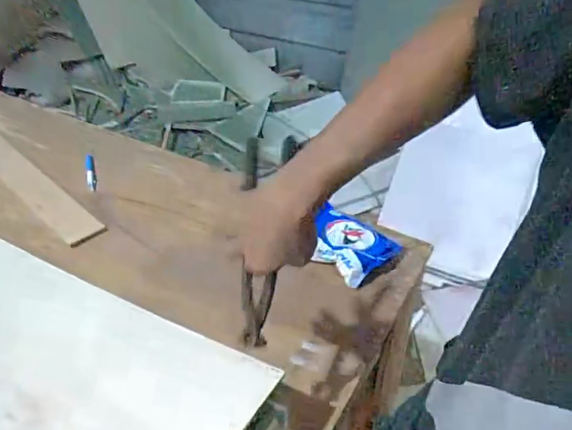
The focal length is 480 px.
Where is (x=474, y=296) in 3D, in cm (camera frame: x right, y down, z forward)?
(70.8, 30.4, 179.2)

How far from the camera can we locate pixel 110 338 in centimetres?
56.9

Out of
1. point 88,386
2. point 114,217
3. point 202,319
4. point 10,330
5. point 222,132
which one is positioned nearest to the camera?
point 88,386

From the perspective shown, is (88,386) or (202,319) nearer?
(88,386)

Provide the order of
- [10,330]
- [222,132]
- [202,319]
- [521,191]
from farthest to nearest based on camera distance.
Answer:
[222,132], [521,191], [202,319], [10,330]

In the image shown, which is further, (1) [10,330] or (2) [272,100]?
(2) [272,100]

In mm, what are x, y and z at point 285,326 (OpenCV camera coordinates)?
(-1, 161, 686)

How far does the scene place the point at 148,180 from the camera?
39.82 inches

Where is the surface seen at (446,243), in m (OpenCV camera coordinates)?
(0.652, 0.117, 1.937)

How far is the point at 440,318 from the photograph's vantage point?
172.7cm

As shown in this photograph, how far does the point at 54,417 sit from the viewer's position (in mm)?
506

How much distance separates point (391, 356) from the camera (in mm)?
672

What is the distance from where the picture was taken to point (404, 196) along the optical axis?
190.0 cm

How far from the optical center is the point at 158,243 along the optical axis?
0.837 meters

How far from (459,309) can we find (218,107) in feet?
5.406

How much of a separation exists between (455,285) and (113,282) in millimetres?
1415

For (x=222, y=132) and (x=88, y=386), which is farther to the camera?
(x=222, y=132)

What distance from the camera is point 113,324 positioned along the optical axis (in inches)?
23.08

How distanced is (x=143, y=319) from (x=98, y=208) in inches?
14.88

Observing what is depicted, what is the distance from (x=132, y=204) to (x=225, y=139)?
1.763 meters

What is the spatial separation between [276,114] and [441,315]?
5.004 ft

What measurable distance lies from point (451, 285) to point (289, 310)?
130.2cm

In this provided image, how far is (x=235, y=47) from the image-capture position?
8.862 ft
